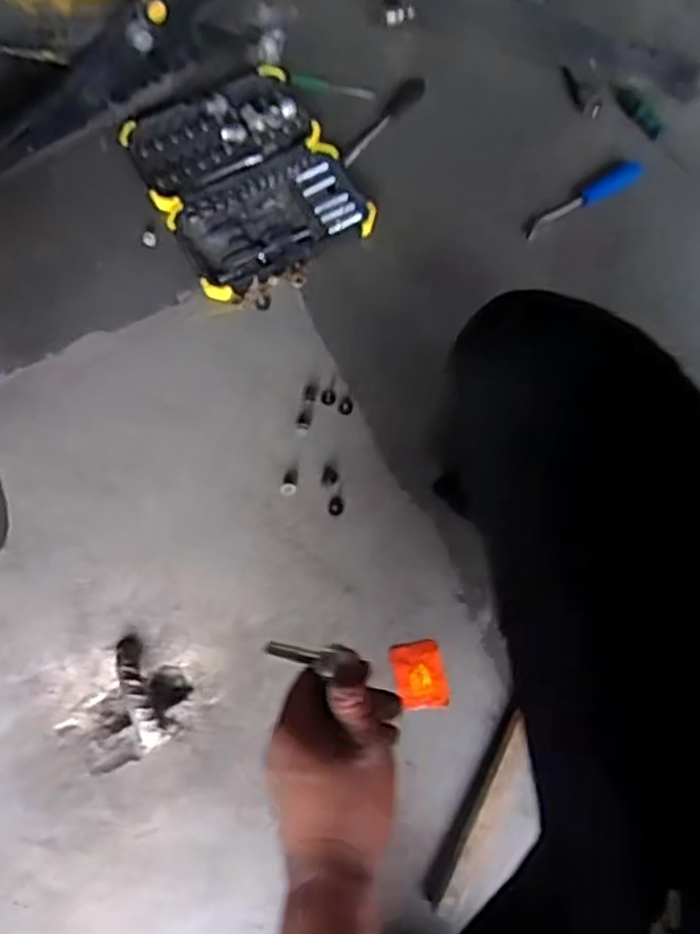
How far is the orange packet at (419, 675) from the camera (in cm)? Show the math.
Edge pixels: (412, 642), (426, 709)
Physical span across the line of sight ≈ 7.9 cm
Span in pixels = √((426 − 412)² + (709 − 642)²) = 68 px
Focal length ≈ 740 px
Distance = focal length × physical span ÷ span in pixels = 740 × 7.9 ÷ 68 = 86.0 cm
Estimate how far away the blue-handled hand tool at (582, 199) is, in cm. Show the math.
Edge pixels: (523, 234), (639, 163)
Physical span across the line of sight ≈ 19.4 cm
Span in pixels = √((639 − 523)² + (234 − 163)²) = 136 px
Distance = focal length × physical span ÷ span in pixels = 740 × 19.4 ÷ 136 = 105.6 cm
